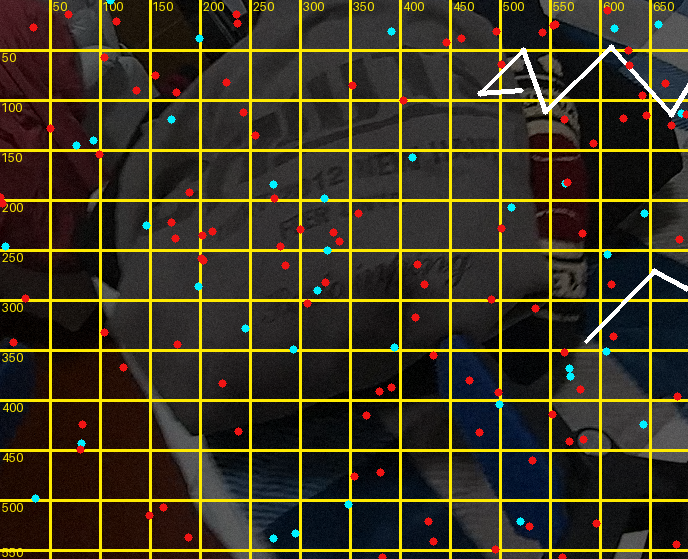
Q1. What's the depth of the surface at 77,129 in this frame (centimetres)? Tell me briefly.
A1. The depth is 86.1 centimeters.

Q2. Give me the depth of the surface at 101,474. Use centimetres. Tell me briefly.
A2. Its depth is about 112.3 centimeters.

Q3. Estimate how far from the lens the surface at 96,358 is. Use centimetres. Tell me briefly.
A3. Roughly 138.1 centimeters.

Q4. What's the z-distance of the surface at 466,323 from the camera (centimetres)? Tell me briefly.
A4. About 24.1 centimeters.

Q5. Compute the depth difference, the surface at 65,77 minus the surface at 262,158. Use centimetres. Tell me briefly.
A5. 54.0 centimeters more distance.

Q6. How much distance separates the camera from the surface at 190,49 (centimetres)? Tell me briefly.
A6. 183.5 centimeters, roughly.

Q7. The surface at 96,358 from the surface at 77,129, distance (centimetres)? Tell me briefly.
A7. My estimate is 79.5 centimeters.

